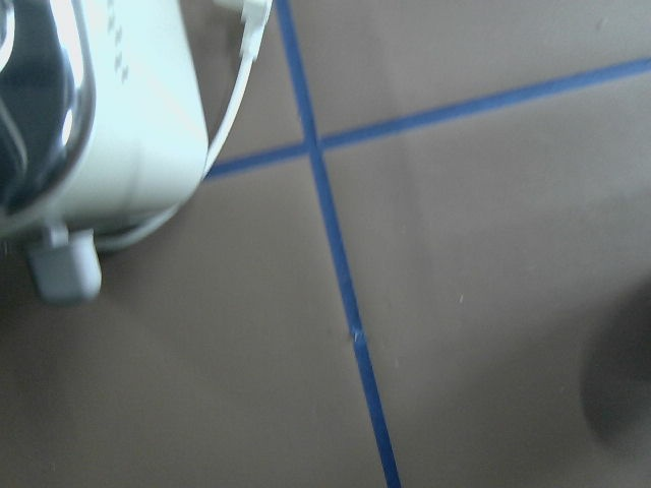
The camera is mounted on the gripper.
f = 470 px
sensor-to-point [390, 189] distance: 32.8 cm
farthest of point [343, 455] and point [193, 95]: point [343, 455]
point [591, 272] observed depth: 33.3 cm
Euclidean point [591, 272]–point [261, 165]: 24.3 cm
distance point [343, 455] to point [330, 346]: 8.2 cm
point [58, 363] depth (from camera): 33.7 cm
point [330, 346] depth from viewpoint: 33.7 cm
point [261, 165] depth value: 32.6 cm
